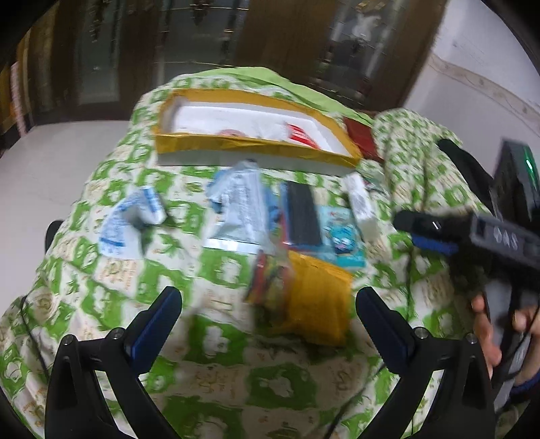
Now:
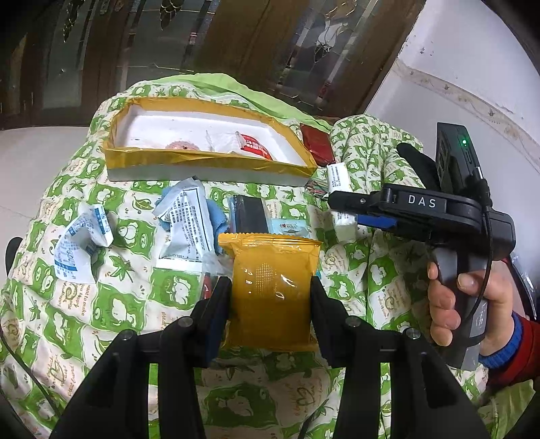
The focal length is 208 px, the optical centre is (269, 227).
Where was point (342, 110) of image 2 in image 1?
[381, 104]
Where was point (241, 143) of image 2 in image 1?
[289, 132]
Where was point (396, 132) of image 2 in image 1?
[435, 127]
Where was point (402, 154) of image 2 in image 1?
[443, 149]
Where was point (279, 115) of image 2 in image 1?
[322, 108]
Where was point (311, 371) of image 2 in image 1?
[353, 357]
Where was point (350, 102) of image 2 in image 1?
[390, 96]
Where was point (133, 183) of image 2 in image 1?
[182, 168]
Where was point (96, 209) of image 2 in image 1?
[146, 190]
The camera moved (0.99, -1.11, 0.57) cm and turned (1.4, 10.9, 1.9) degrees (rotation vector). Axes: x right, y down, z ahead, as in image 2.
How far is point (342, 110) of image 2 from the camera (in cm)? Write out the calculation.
In image 1: (381, 104)
Lens distortion: too large to triangulate
Estimated depth ~ 106.9 cm
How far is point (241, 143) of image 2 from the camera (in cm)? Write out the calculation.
In image 1: (289, 132)
Lens distortion: too large to triangulate
Estimated depth ~ 26.0 cm
